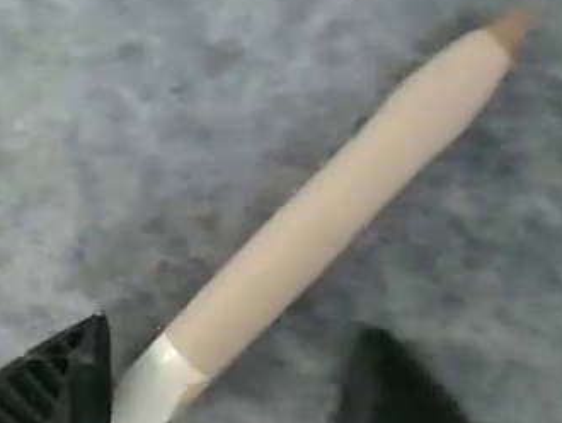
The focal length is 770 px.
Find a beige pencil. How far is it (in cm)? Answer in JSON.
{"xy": [332, 212], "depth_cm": 14.7}
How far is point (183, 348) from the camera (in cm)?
14.8
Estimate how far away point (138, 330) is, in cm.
17.0
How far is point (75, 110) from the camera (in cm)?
17.0
